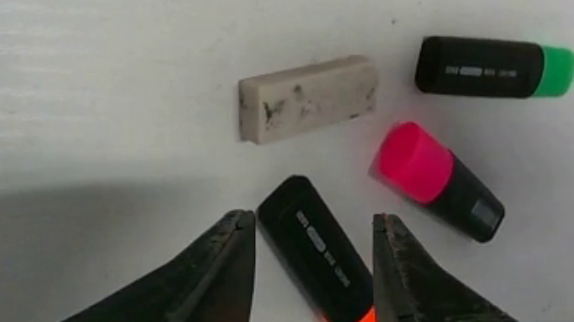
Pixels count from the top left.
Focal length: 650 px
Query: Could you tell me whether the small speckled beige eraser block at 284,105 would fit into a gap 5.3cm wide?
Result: yes
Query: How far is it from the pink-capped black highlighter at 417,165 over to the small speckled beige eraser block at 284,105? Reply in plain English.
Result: My estimate is 7.6cm.
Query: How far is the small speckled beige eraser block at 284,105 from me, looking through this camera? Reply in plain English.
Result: About 21.6cm from the camera.
